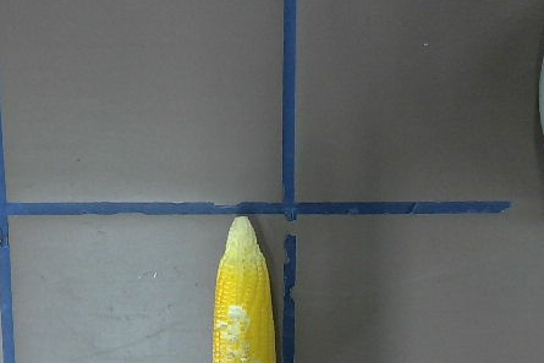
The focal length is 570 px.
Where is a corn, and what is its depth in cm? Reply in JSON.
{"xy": [243, 331], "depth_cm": 44.3}
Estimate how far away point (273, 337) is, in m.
0.46
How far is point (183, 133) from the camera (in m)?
0.46
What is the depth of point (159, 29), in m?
0.45
